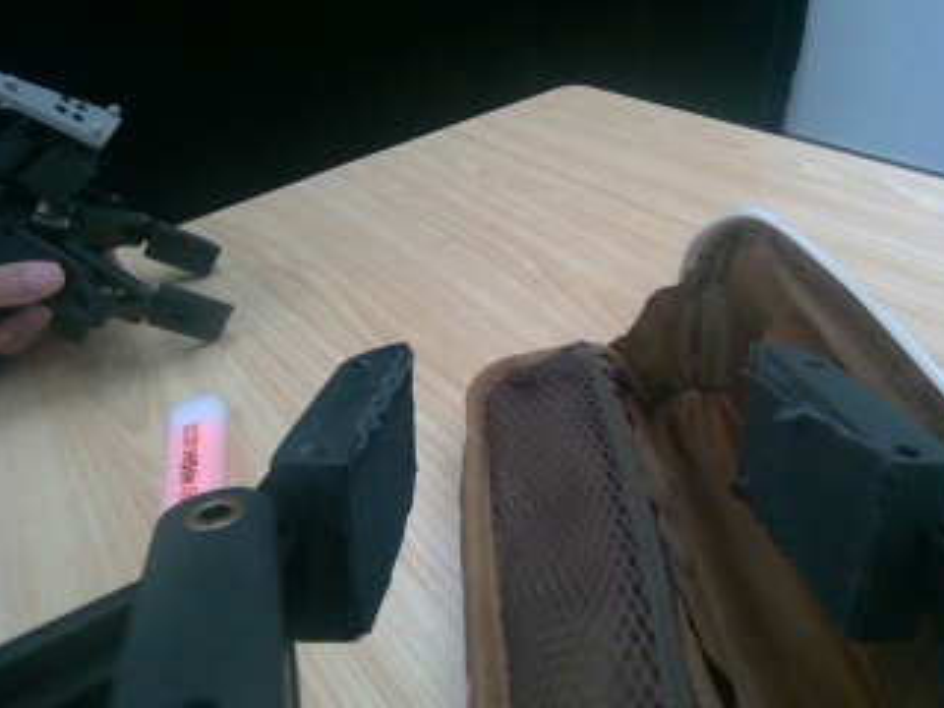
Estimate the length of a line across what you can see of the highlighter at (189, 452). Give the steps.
True size ≈ 2.3 cm
Edges: (169, 451), (222, 455)
Size in pixels = sqrt((222 - 169)^2 + (455 - 451)^2) = 53 px
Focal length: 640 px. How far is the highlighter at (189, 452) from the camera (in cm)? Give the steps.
Distance from the camera = focal length * true size / size in pixels = 640 * 2.3 / 53 = 27.8 cm
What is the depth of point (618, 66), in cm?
122.7
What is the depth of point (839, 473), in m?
0.076
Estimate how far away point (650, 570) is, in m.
0.166
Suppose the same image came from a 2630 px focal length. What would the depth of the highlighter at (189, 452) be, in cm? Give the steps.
Distance from the camera = focal length * true size / size in pixels = 2630 * 2.3 / 53 = 114.1 cm
